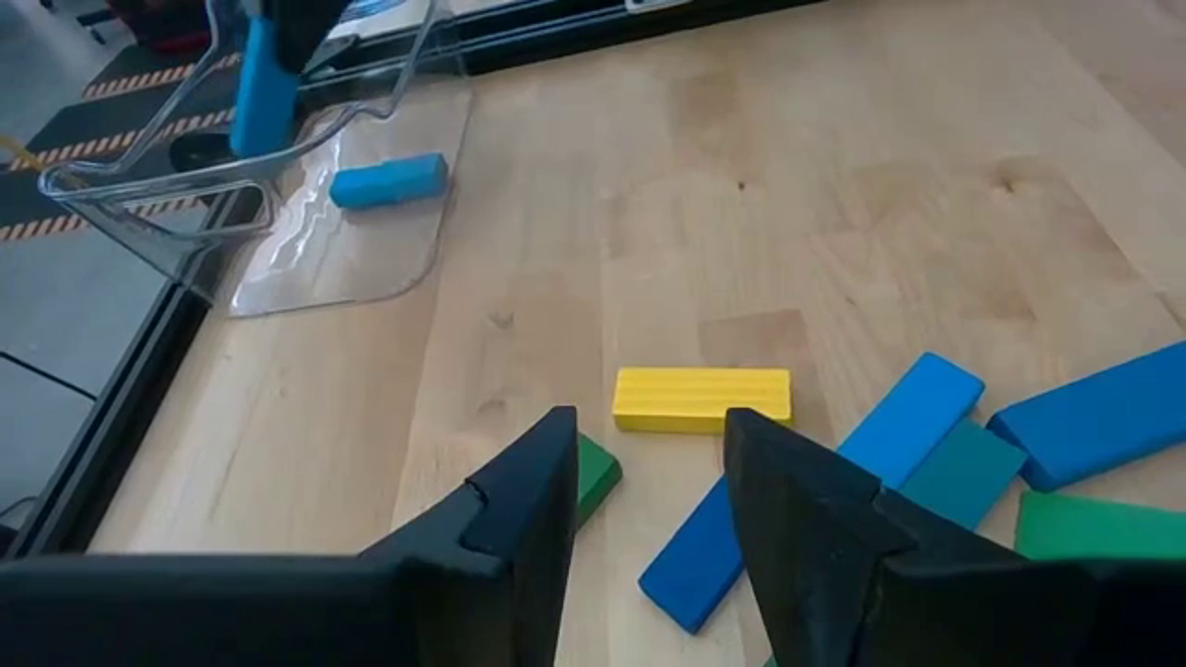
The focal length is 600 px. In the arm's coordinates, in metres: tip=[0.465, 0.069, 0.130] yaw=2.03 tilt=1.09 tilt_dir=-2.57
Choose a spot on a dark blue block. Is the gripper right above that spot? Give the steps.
Dark blue block: at (693, 571)
Going straight down, the gripper lands at: (710, 640)
Offset right in the picture ~ -0.002 m
Offset up in the picture ~ 0.020 m
Picture right, in the arm's axes = (cos(yaw), sin(yaw)) = (cos(2.03), sin(2.03)) = (-0.443, 0.896)
Picture up, in the arm's axes = (-sin(yaw), cos(yaw)) = (-0.896, -0.443)
Move = offset right * picture right + offset up * picture up = -0.002 * (-0.443, 0.896) + 0.020 * (-0.896, -0.443) = (-0.017, -0.011) m
New position = tip + move = (0.465, 0.069) + (-0.017, -0.011) = (0.448, 0.058) m
Distance to move = sqrt((-0.017)**2 + (-0.011)**2) = 0.02025 m
Lined up (within 0.02 m)? 0.02025 >= 0.02, so no
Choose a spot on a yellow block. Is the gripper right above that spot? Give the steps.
Yellow block: at (669, 399)
Going straight down, the gripper lands at: (710, 640)
Offset right in the picture ~ -0.005 m
Offset up in the picture ~ 0.089 m
Picture right, in the arm's axes = (cos(yaw), sin(yaw)) = (cos(2.03), sin(2.03)) = (-0.443, 0.896)
Picture up, in the arm's axes = (-sin(yaw), cos(yaw)) = (-0.896, -0.443)
Move = offset right * picture right + offset up * picture up = -0.005 * (-0.443, 0.896) + 0.089 * (-0.896, -0.443) = (-0.078, -0.044) m
New position = tip + move = (0.465, 0.069) + (-0.078, -0.044) = (0.387, 0.025) m
Distance to move = sqrt((-0.078)**2 + (-0.044)**2) = 0.090 m
Lined up (within 0.02 m)? 0.090 >= 0.02, so no
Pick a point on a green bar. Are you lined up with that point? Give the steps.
Green bar: at (1072, 527)
Going straight down, the gripper lands at: (710, 640)
Offset right in the picture ~ 0.122 m
Offset up in the picture ~ 0.026 m
Picture right, in the arm's axes = (cos(yaw), sin(yaw)) = (cos(2.03), sin(2.03)) = (-0.443, 0.896)
Picture up, in the arm's axes = (-sin(yaw), cos(yaw)) = (-0.896, -0.443)
Move = offset right * picture right + offset up * picture up = 0.122 * (-0.443, 0.896) + 0.026 * (-0.896, -0.443) = (-0.077, 0.098) m
New position = tip + move = (0.465, 0.069) + (-0.077, 0.098) = (0.388, 0.167) m
Distance to move = sqrt((-0.077)**2 + 0.098**2) = 0.125 m
Lined up (within 0.02 m)? 0.125 >= 0.02, so no
